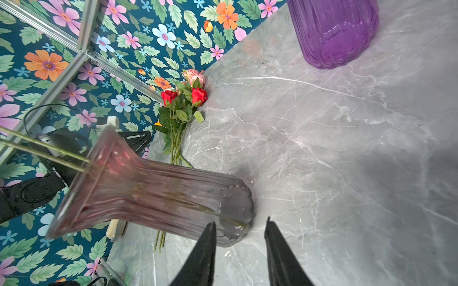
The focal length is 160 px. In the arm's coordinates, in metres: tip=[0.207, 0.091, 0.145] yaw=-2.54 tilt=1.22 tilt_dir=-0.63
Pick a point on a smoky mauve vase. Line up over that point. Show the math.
Smoky mauve vase: at (169, 198)
Going straight down, the gripper lands at: (321, 247)
Error right in the image ≈ -0.109 m
Error up in the image ≈ 0.041 m
Image right, in the arm's axes = (cos(yaw), sin(yaw)) = (cos(-2.54), sin(-2.54)) = (-0.824, -0.566)
Image up, in the arm's axes = (-sin(yaw), cos(yaw)) = (0.566, -0.824)
Move = error right × image right + error up × image up = -0.109 × (-0.824, -0.566) + 0.041 × (0.566, -0.824) = (0.113, 0.028) m
Goal = tip + move = (0.207, 0.091) + (0.113, 0.028) = (0.320, 0.119) m
Distance to move = √(0.113² + 0.028²) = 0.116 m
Lined up before the move (within 0.02 m)? 0.116 ≥ 0.02, so no
